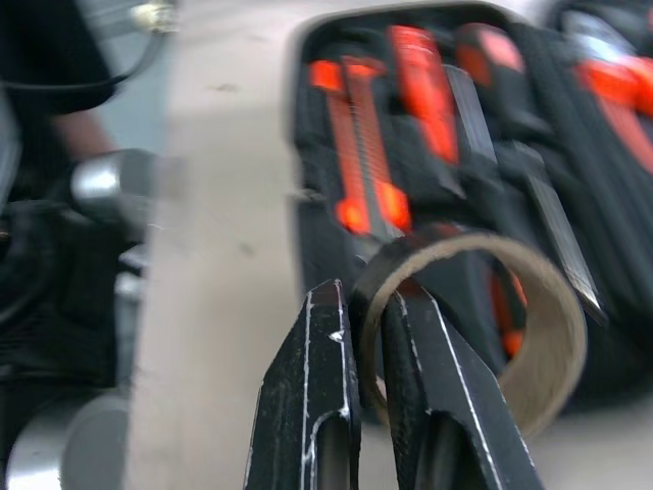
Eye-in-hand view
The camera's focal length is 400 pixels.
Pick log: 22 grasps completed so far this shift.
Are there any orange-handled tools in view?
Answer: Yes, in the black case.
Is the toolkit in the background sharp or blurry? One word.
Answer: Blurry
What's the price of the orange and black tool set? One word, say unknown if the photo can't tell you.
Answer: Unknown
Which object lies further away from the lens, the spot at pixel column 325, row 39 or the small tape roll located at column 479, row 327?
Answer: The spot at pixel column 325, row 39
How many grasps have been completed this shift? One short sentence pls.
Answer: 22 grasps have been completed this shift.
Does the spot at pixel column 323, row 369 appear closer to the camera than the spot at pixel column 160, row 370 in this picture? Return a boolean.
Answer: True
